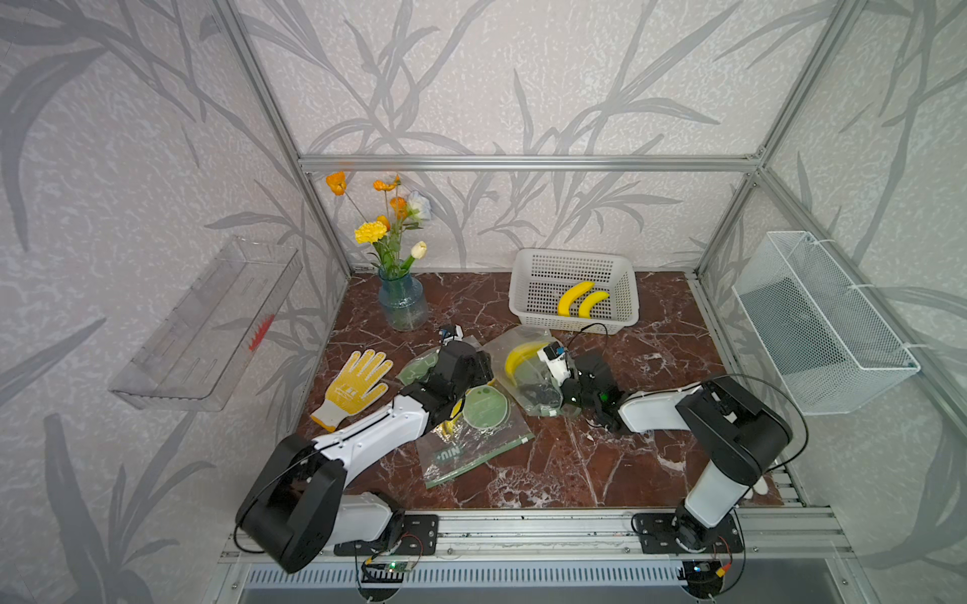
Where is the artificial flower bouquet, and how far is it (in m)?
(385, 234), 0.880 m
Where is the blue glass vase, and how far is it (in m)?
(402, 301), 1.000 m
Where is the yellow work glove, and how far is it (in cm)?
(358, 385), 95.8 cm
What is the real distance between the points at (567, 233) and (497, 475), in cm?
72.4
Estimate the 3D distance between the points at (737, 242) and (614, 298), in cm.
39.0
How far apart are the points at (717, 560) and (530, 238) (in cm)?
91.2
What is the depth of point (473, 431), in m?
0.877
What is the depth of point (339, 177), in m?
0.909
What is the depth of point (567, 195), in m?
1.072
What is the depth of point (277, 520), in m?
0.432
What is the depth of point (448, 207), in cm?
109.0
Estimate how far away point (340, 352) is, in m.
1.038
